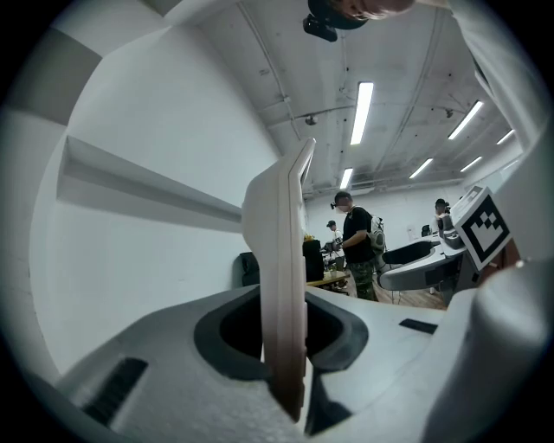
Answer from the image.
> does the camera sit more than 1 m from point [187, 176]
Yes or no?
no
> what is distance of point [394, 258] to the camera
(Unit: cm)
19.1 cm
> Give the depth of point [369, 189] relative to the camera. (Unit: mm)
4376 mm
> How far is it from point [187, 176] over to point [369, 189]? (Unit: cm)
563.5 cm
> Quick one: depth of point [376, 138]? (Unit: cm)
246.5 cm
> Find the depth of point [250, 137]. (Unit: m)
1.284 m
